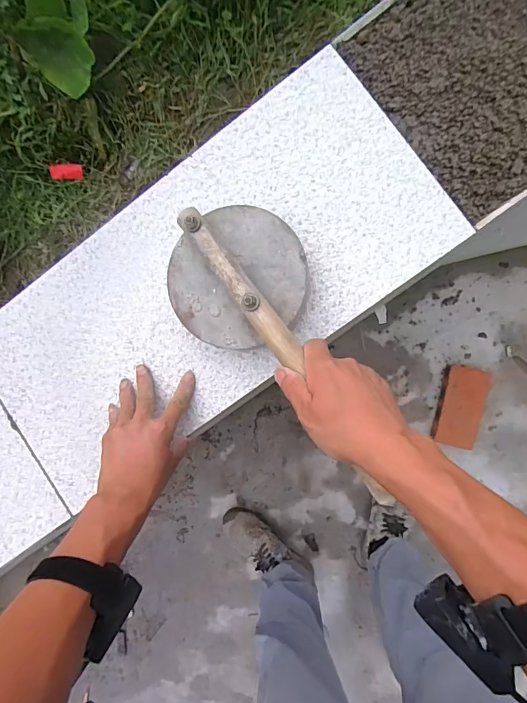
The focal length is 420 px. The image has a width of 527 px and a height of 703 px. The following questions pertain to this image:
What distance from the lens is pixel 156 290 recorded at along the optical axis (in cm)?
50.3

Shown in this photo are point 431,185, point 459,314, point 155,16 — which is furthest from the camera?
point 155,16

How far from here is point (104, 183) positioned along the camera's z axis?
1346 mm

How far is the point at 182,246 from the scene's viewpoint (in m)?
0.456

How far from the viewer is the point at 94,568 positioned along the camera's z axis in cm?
33.2

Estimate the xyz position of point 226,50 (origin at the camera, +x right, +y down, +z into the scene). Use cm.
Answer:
(-11.0, -89.0, 123.1)

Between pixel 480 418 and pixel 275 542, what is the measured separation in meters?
0.575

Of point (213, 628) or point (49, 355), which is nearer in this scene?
point (49, 355)

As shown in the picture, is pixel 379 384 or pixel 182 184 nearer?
pixel 379 384

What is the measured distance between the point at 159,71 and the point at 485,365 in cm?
127.7

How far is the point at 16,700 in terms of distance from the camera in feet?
0.817

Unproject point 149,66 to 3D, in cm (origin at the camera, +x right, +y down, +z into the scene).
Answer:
(-34.8, -87.1, 127.2)

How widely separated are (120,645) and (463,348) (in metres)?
1.210

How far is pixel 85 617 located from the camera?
30.8cm

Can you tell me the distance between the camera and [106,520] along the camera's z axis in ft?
1.193

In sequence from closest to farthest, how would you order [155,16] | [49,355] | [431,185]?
1. [431,185]
2. [49,355]
3. [155,16]

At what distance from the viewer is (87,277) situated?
0.515 meters

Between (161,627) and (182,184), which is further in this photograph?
(161,627)

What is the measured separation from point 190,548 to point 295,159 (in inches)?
39.31

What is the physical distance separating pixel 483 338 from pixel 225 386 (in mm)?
792

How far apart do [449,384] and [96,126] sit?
129.0 centimetres

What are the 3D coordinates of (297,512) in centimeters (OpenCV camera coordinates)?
(8.7, 40.9, 105.8)

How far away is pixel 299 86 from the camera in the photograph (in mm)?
486
